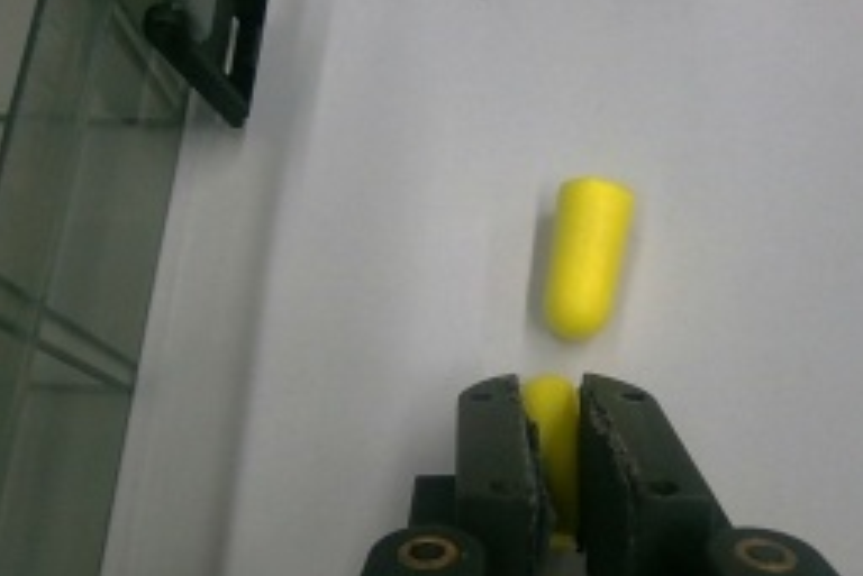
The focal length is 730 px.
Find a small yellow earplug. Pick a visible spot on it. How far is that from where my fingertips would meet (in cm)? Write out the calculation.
Where the fingertips would meet: pixel (548, 439), depth ≈ 11.4 cm
Small yellow earplug: pixel (591, 203), depth ≈ 11.5 cm
Ahead = object depth - fingertip depth = 11.5 - 11.4 = 0.1 cm
Right of the fingertips ≈ 0.7 cm
Down from the fingertips ≈ -3.7 cm
Total distance = sqrt(ahead^2 + right^2 + down^2) = sqrt(0.1^2 + 0.7^2 + (-3.7)^2) = 3.8 cm
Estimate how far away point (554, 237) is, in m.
0.118
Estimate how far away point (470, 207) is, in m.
0.127
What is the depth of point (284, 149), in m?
0.130
